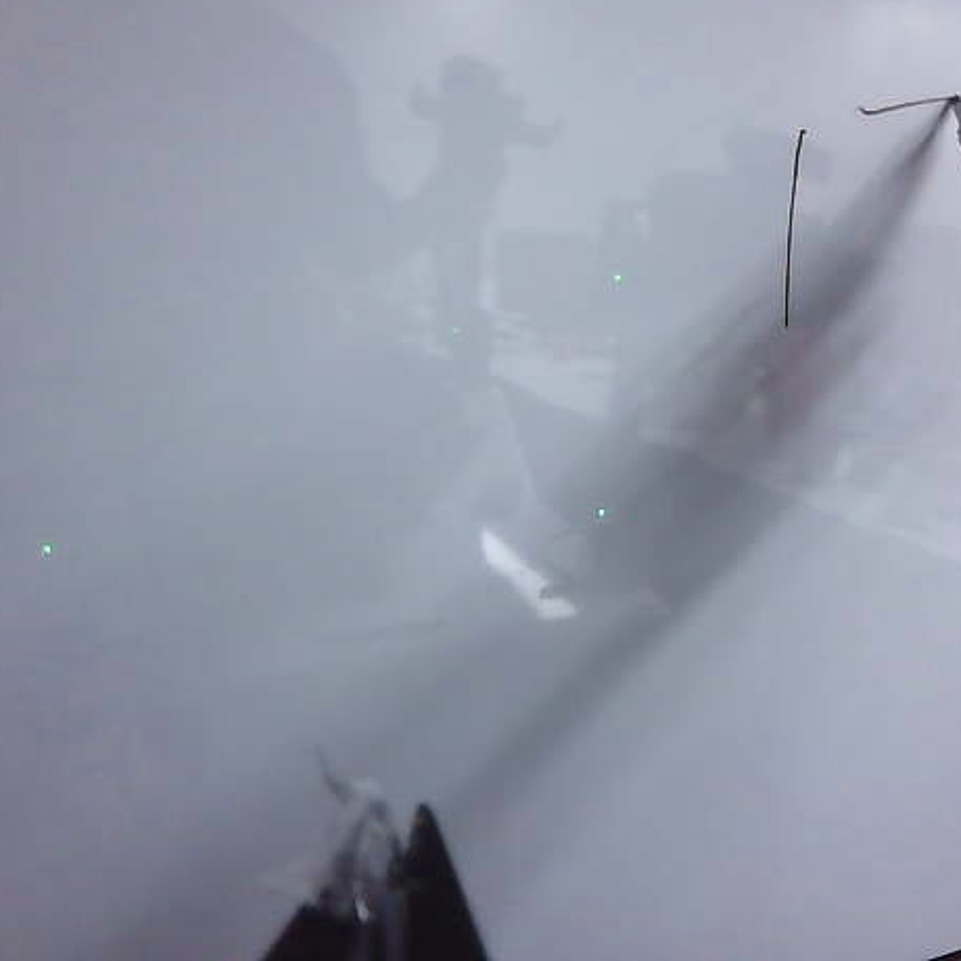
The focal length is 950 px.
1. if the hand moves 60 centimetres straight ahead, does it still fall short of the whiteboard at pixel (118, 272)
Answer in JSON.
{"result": false}
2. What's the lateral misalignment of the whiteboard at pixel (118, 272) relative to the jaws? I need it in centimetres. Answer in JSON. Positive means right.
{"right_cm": -12.8}
